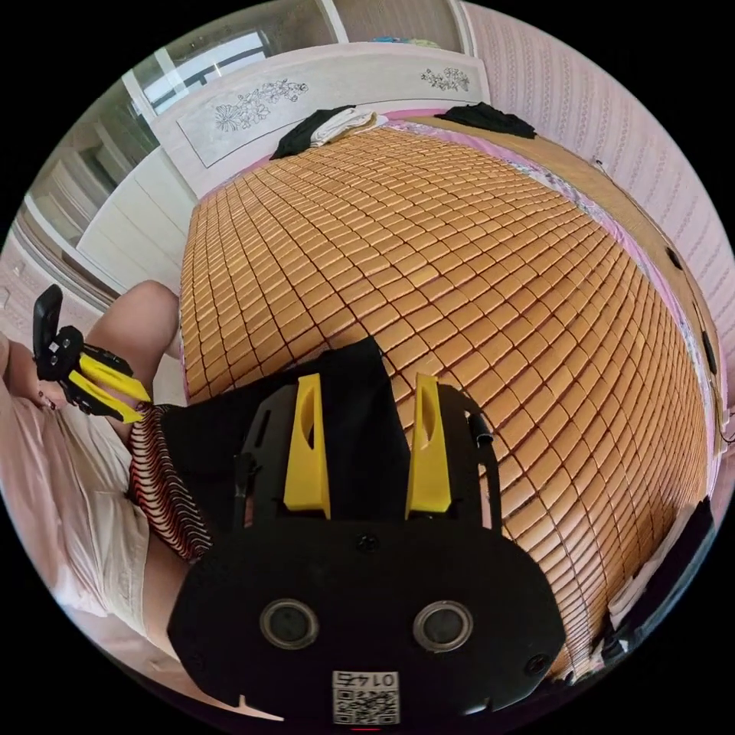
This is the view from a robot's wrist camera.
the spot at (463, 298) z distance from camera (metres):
0.231
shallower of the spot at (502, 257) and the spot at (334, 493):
spot at (334, 493)
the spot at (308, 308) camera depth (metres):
0.252
